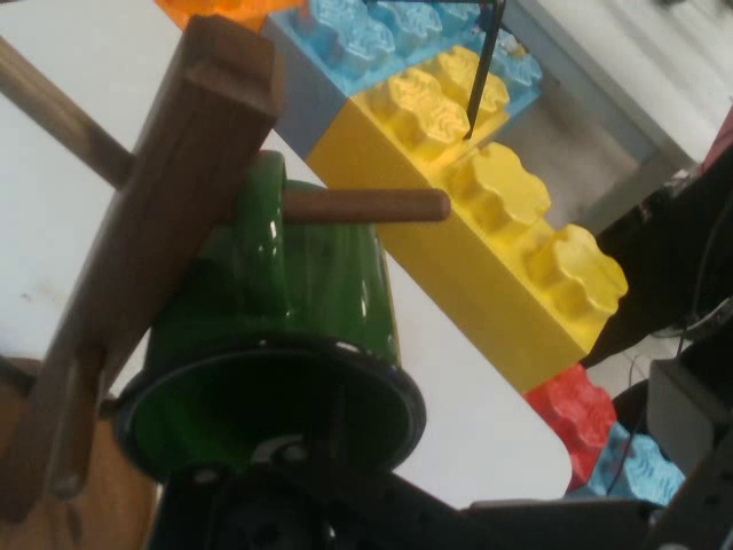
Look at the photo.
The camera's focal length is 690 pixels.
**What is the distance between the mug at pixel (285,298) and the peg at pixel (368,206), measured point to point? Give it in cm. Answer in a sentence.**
Going straight from the mug at pixel (285,298) to the peg at pixel (368,206) covers 3.3 centimetres.

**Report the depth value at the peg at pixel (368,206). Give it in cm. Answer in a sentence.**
In this image, the depth of the peg at pixel (368,206) is roughly 18.1 centimetres.

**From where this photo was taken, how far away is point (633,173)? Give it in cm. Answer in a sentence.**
The distance from the camera to point (633,173) is 124.6 centimetres.

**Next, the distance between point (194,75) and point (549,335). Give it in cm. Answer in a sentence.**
The distance separating point (194,75) and point (549,335) is roughly 76.9 centimetres.

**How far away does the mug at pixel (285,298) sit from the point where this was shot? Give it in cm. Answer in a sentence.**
The photo places the mug at pixel (285,298) at a depth of 16.9 centimetres.

